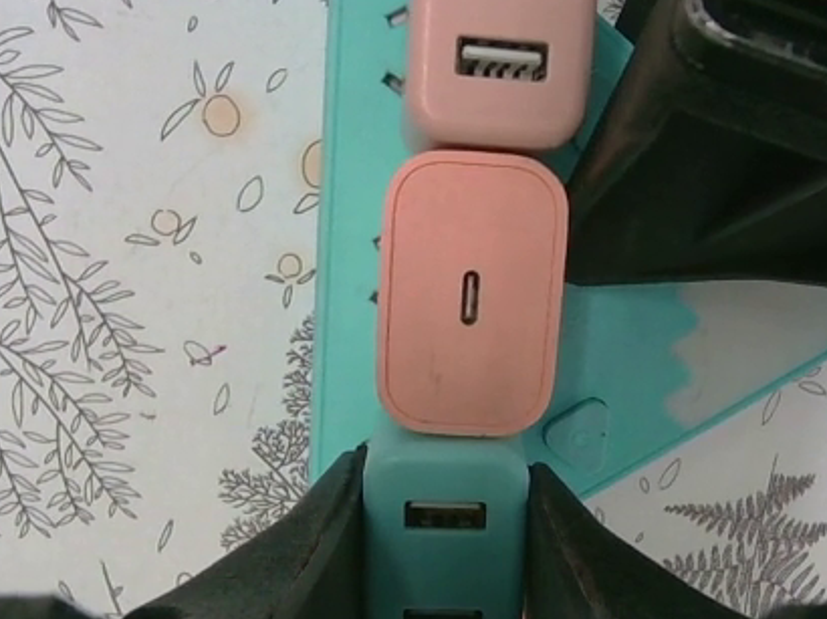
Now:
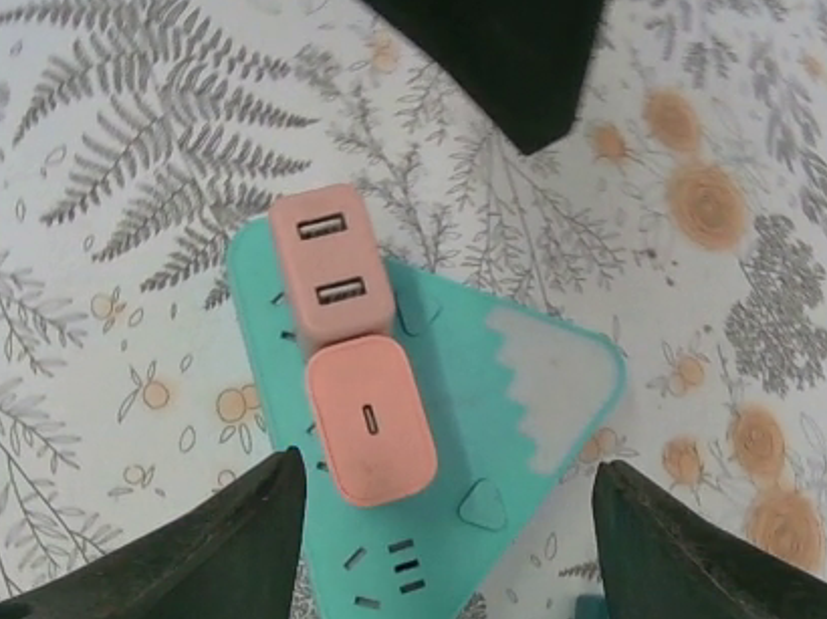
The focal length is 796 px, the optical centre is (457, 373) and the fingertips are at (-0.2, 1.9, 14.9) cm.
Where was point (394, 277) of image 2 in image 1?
[602, 53]
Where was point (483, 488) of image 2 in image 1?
[590, 413]
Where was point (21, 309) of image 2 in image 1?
out of view
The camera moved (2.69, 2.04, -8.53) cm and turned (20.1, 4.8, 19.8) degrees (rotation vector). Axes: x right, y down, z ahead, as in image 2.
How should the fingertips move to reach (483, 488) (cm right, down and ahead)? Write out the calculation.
Match in image 1: (590, 413)
Lens distortion: small
Without the rotation = (590, 413) rotated by (-20.1, -4.8, -19.8) degrees = (586, 661)
Disparity in y = 661 - 488 = 173 px
Pixels from centre = 661 - 373 = 288 px
Depth = (focal length · move down - pixels from centre · move ahead) / disparity = (796 · 2.04 - 288 · (-8.53)) / 173 = (1623.84 - (-2456.64)) / 173 = 4080.48 / 173 = 23.6 cm
Right of the camera = (x - centre x) · depth / focal length = (483 - 457) · 23.6 / 796 = 0.8 cm
Down from the camera = (y - centre y) · depth / focal length = (488 - 373) · 23.6 / 796 = 3.4 cm
From the fingertips = (right, down, depth) - fingertips = (0.8, 3.4, 23.6) - (-0.2, 1.9, 14.9) = (1.0, 1.5, 8.7) cm
Between the fingers? no
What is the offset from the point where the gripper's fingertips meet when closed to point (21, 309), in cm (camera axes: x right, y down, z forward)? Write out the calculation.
Match in image 1: out of view, so can't triangulate
Depth by eye ≈ 25.1 cm
Right of the camera ≈ -13.9 cm
Down from the camera ≈ -2.1 cm
From the fingertips = (right, down, depth) - fingertips = (-13.9, -2.1, 25.1) - (-0.2, 1.9, 14.9) = (-13.7, -4.0, 10.2) cm
Between the fingers? no
